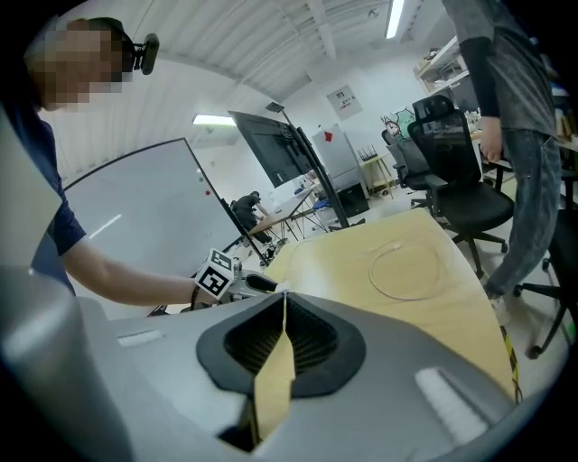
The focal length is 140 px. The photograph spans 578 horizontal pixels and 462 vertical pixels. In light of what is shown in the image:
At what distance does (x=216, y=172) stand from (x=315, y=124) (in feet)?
10.500

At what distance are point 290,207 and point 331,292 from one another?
130.6 centimetres

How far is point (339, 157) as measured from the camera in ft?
7.107

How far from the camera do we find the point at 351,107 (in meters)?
1.889

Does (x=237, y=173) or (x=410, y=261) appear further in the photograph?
(x=237, y=173)

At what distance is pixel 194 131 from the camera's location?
2107 millimetres

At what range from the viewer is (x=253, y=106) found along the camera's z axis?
7.859 ft

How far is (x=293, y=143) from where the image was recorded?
4.104 ft

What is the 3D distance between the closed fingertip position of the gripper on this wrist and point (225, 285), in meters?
0.191

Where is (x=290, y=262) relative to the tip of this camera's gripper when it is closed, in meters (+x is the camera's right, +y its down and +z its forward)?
(0.020, 0.083, 0.408)

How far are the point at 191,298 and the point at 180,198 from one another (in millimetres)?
726

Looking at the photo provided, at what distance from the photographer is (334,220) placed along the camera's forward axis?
2313mm

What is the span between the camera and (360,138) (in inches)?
82.27

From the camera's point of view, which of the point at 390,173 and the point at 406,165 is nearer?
the point at 406,165

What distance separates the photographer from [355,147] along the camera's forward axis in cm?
220.7

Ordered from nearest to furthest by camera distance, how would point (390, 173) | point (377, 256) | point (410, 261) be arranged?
1. point (410, 261)
2. point (377, 256)
3. point (390, 173)

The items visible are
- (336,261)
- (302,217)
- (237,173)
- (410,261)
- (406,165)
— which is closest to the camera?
(410,261)

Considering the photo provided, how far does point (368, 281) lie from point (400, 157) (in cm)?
156.4

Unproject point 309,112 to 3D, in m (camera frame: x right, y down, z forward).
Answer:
(0.463, -2.368, 2.316)

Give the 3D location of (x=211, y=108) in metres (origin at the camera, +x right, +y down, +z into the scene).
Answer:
(-1.360, -2.143, 1.821)

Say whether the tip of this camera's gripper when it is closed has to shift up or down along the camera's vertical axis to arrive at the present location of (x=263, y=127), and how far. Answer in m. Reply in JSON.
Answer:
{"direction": "up", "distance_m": 0.897}

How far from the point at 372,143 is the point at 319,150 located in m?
1.027

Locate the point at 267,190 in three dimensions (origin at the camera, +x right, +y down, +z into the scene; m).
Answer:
(-0.516, -0.969, 3.589)

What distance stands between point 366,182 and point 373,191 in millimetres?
228

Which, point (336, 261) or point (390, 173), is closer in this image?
point (336, 261)

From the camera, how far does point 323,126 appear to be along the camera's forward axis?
233.5cm

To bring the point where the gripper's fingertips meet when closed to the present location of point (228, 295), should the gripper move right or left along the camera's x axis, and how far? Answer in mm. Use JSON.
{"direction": "left", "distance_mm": 115}
